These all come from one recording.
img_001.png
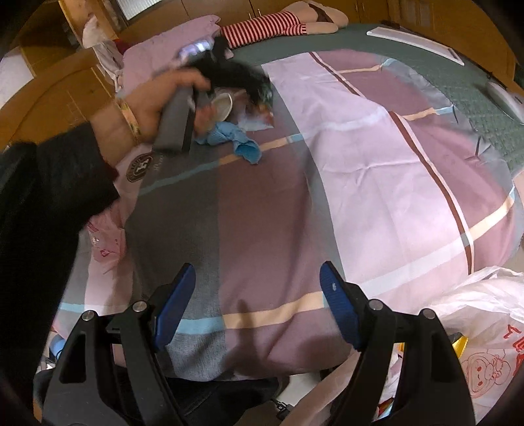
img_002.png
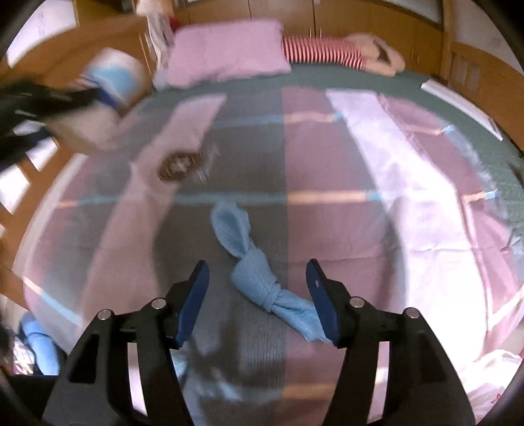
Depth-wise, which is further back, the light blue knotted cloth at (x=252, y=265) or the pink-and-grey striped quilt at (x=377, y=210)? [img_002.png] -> the pink-and-grey striped quilt
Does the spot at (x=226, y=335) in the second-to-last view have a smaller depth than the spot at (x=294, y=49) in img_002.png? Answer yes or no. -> yes
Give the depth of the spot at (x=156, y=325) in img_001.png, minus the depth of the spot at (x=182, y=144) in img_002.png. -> -28.6 cm
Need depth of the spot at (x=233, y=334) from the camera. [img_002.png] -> approximately 14.9 cm
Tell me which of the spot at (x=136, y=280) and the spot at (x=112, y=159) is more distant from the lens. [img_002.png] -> the spot at (x=112, y=159)
